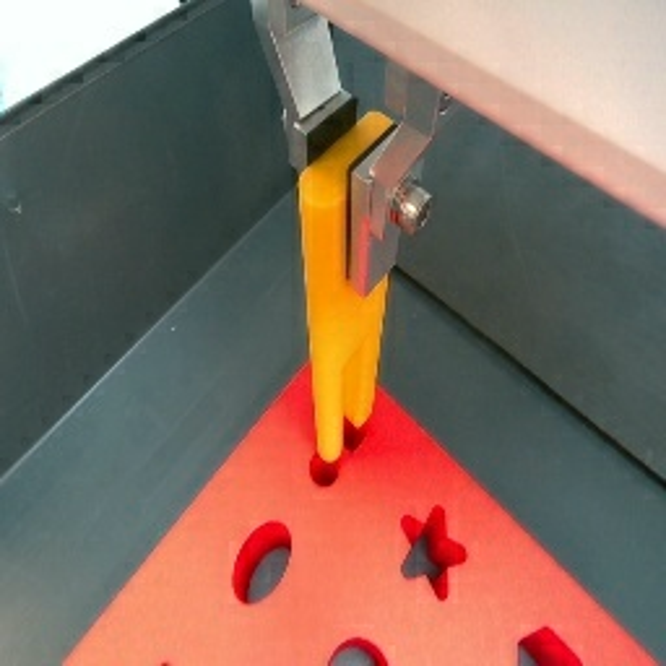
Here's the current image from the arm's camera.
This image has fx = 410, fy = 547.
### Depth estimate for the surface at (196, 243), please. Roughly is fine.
It's about 36 cm away.

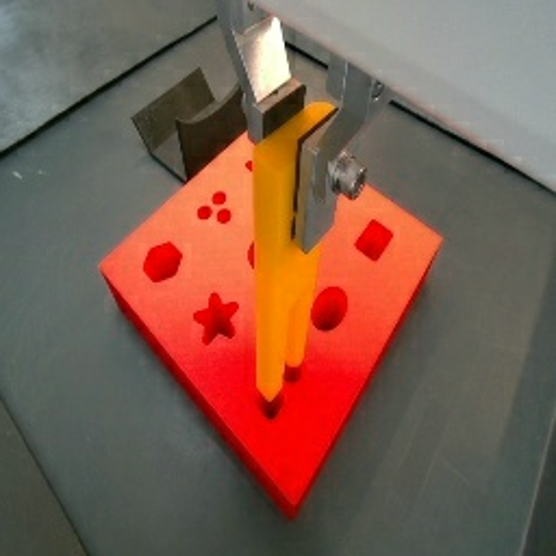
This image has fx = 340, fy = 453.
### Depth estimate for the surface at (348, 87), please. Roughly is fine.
It's about 9 cm away.

